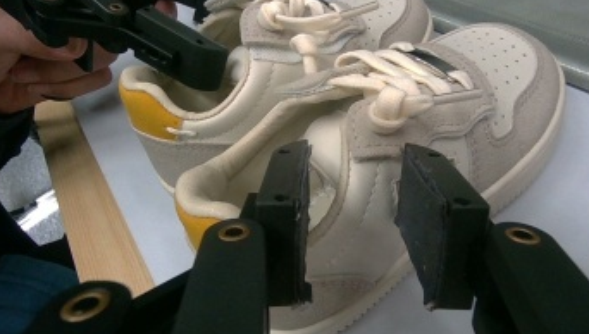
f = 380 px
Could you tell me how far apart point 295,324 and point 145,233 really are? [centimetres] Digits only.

11.7

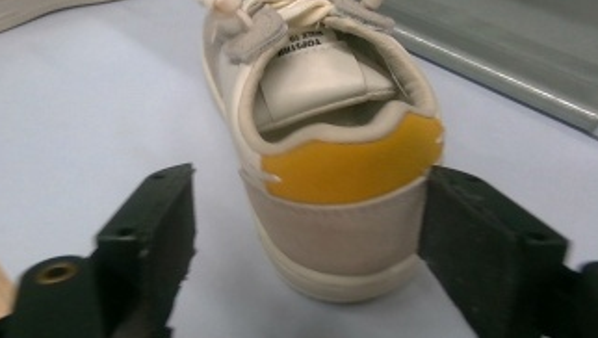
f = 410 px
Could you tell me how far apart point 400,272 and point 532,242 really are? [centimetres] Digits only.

6.1

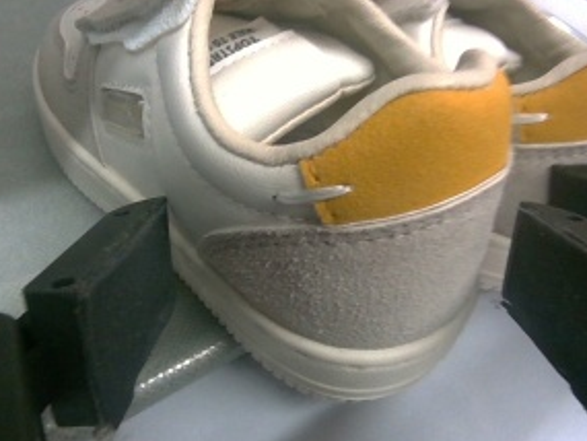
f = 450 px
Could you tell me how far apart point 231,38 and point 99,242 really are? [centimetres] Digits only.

5.8

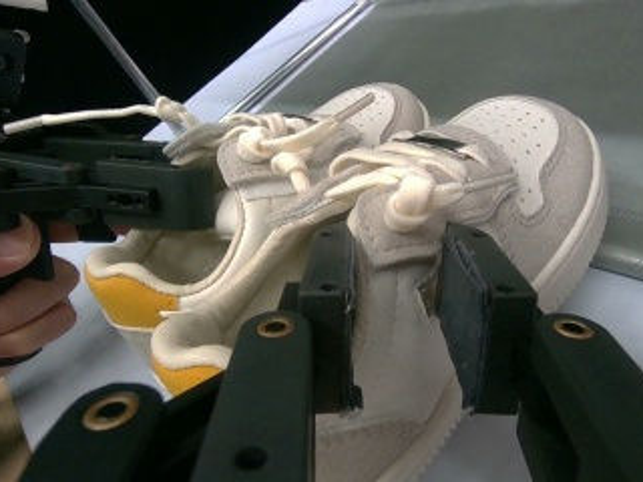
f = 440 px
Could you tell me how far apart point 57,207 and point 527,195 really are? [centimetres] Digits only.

15.4

